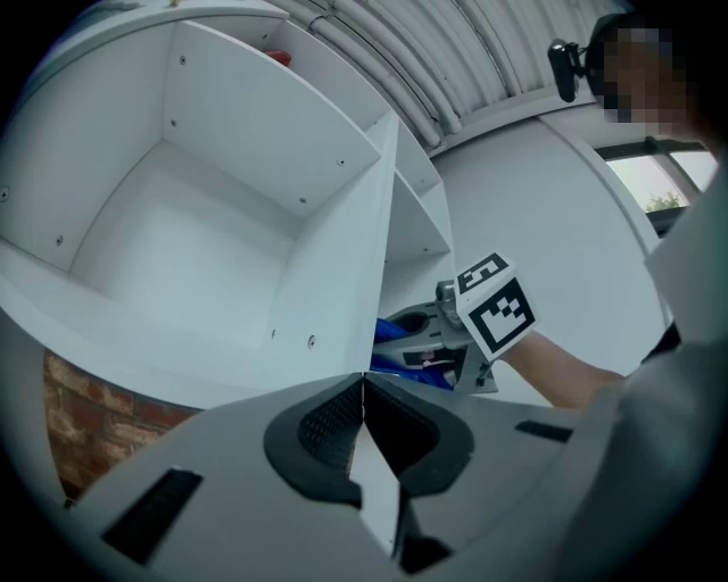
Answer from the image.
The divider seen at (341, 272) lies at roughly 0.181m from the camera.
From the viewpoint, the spot at (204, 294) is farther than the spot at (356, 316) by approximately 0.084m.
Relative to the camera, the spot at (454, 405) sits at a depth of 0.063m.
A string stretched from the spot at (356, 316) to the divider seen at (341, 272) would measure 0.060m.
Comparing how far the spot at (482, 230) and the spot at (327, 231) are from the camera, the nearer is the spot at (327, 231).
Seen from the camera, the spot at (507, 240) lies at a depth of 0.612m.
The spot at (451, 189) has a depth from the camera of 0.925m.
